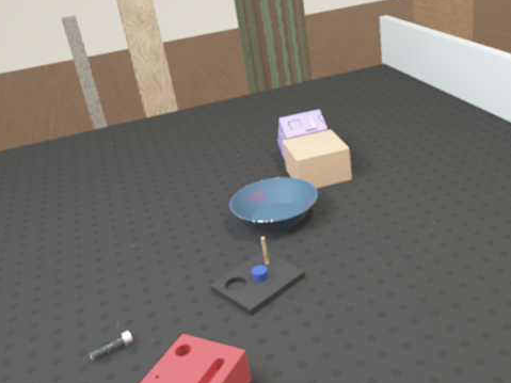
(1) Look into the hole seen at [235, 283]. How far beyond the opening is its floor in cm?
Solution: 0.8 centimetres
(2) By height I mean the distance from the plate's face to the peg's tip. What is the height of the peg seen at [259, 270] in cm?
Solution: 1.2 centimetres
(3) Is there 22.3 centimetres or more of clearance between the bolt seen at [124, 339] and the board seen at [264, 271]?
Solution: No
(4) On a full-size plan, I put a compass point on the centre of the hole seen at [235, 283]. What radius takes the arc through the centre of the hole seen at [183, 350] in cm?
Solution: 14.1 centimetres
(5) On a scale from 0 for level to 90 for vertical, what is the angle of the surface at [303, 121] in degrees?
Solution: 35 degrees
